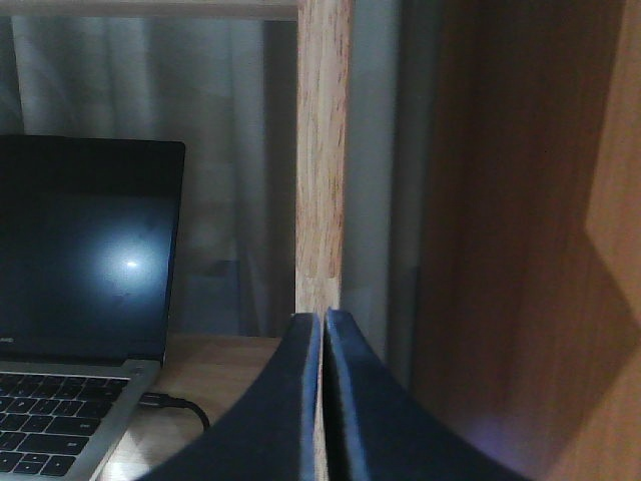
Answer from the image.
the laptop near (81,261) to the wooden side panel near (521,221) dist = 41 cm
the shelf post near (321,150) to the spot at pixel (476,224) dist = 34 cm
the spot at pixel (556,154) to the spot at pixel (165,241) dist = 35 cm
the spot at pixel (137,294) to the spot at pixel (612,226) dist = 40 cm
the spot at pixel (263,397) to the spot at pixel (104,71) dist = 58 cm
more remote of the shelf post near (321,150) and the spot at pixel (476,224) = the spot at pixel (476,224)
